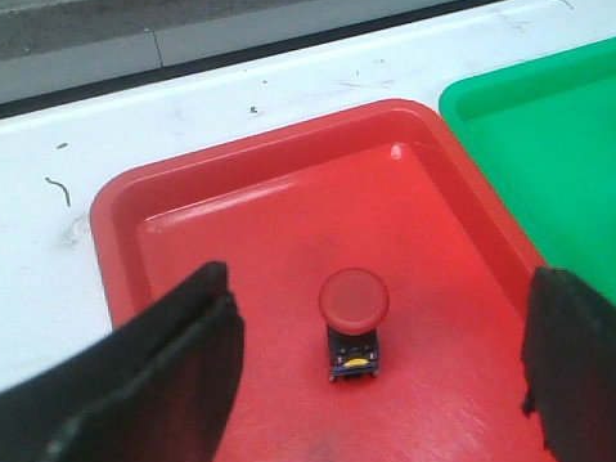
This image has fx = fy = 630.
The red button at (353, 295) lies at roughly 13.4 inches from the camera.
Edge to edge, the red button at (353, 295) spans 1.4 inches.
